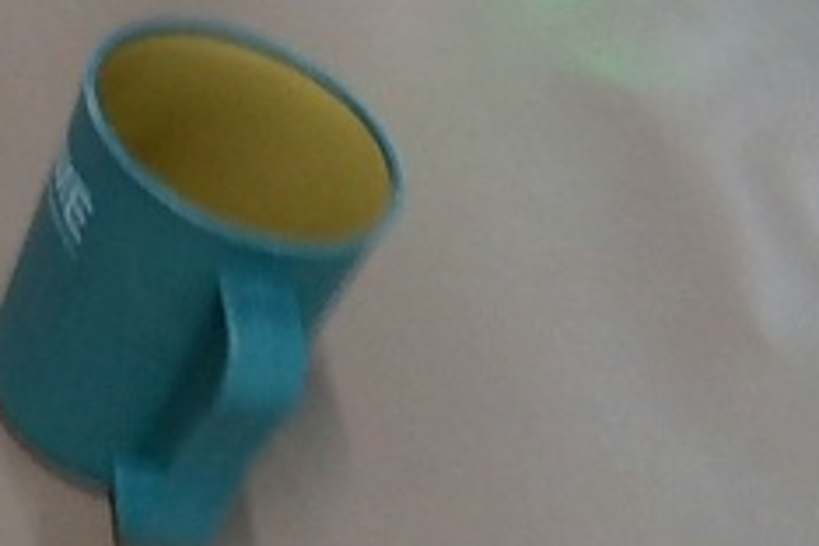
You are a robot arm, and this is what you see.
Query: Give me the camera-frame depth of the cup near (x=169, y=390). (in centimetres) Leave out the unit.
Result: 31.6
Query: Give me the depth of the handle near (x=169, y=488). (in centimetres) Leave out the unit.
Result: 31.3
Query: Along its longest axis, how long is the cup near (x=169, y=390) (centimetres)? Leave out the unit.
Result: 11.9
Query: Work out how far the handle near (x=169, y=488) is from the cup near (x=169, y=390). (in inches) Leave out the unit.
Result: 0.9
